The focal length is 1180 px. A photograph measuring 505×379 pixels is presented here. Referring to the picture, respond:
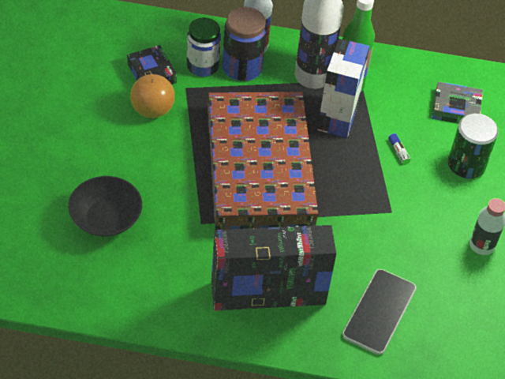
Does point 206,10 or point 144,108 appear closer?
point 144,108

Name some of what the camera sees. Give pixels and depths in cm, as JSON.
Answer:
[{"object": "box", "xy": [342, 88], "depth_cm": 216.6}, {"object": "can", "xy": [473, 145], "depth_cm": 214.8}]

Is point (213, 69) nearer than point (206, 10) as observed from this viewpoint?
Yes

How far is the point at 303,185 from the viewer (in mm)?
2129

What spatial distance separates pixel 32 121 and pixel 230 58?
40.0cm

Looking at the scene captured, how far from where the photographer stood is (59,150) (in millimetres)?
2207

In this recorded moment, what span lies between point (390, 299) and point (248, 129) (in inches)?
16.67

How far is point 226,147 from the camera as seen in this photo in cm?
217.2

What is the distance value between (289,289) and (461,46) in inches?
78.38

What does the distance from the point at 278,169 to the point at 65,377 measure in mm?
1093

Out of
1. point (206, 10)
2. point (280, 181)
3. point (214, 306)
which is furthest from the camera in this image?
point (206, 10)

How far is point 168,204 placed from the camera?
7.043 ft

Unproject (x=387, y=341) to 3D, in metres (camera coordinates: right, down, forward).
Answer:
(0.227, 0.256, 1.989)

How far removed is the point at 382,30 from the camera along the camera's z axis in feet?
12.450

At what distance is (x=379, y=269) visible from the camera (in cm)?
207.8

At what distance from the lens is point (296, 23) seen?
3.790 m

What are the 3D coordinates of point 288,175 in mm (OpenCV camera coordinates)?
(65, -25, 2140)

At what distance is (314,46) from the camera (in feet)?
7.388
